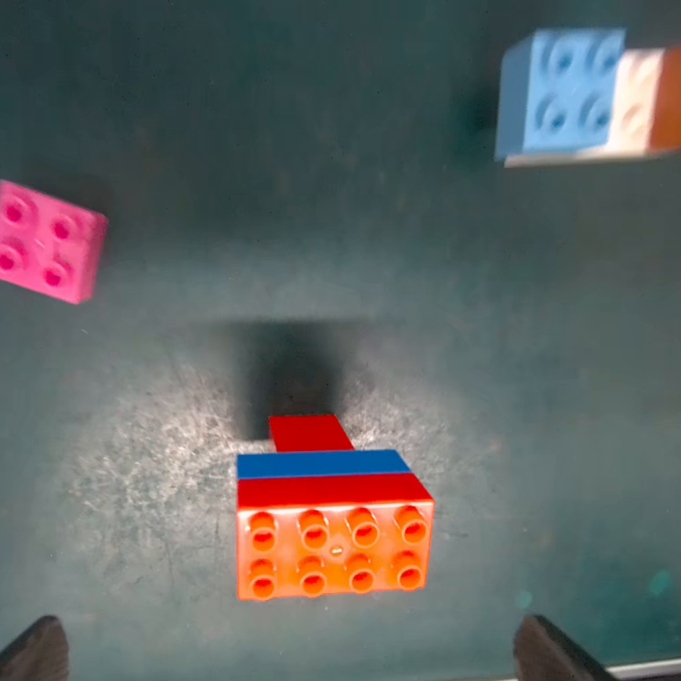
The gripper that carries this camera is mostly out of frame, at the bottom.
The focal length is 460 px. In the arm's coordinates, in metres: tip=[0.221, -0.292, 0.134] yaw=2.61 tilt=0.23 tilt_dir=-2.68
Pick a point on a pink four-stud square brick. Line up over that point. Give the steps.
Pink four-stud square brick: pixel (48, 238)
Going straight down, the gripper lands at: (269, 521)
Offset right in the picture ≈ -0.074 m
Offset up in the picture ≈ 0.083 m
Picture right, in the arm's axes = (cos(yaw), sin(yaw)) = (cos(2.61), sin(2.61)) = (-0.862, 0.507)
Picture up, in the arm's axes = (-sin(yaw), cos(yaw)) = (-0.507, -0.862)
Move = offset right × picture right + offset up × picture up = -0.074 × (-0.862, 0.507) + 0.083 × (-0.507, -0.862) = (0.022, -0.109) m
Target = tip + move = (0.221, -0.292) + (0.022, -0.109) = (0.243, -0.401) m
Distance to move = √(0.022² + (-0.109)²) = 0.111 m
Already lined up (within 0.02 m)? 0.111 ≥ 0.02, so no
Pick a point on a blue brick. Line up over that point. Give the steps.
Blue brick: pixel (559, 71)
Going straight down, the gripper lands at: (269, 521)
Offset right in the picture ≈ 0.107 m
Offset up in the picture ≈ 0.132 m
Picture right, in the arm's axes = (cos(yaw), sin(yaw)) = (cos(2.61), sin(2.61)) = (-0.862, 0.507)
Picture up, in the arm's axes = (-sin(yaw), cos(yaw)) = (-0.507, -0.862)
Move = offset right × picture right + offset up × picture up = 0.107 × (-0.862, 0.507) + 0.132 × (-0.507, -0.862) = (-0.159, -0.060) m
Target = tip + move = (0.221, -0.292) + (-0.159, -0.060) = (0.062, -0.352) m
Distance to move = √((-0.159)² + (-0.060)²) = 0.170 m
Already lined up (within 0.02 m)? 0.170 ≥ 0.02, so no
